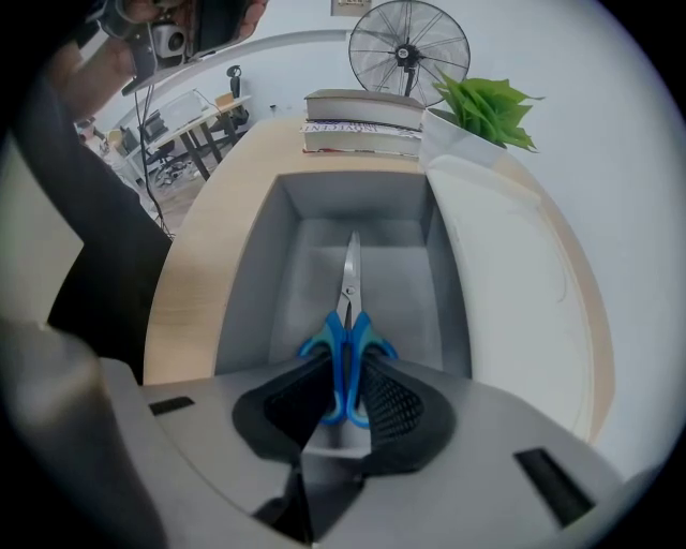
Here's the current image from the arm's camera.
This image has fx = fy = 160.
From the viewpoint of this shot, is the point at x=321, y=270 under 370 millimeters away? yep
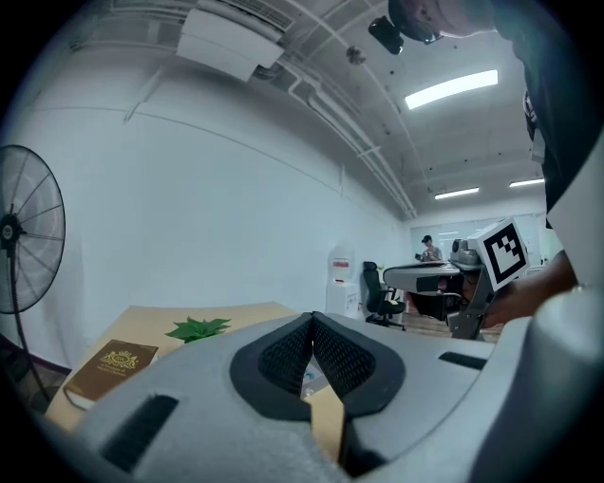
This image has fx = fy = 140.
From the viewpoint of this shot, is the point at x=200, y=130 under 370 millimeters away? nope
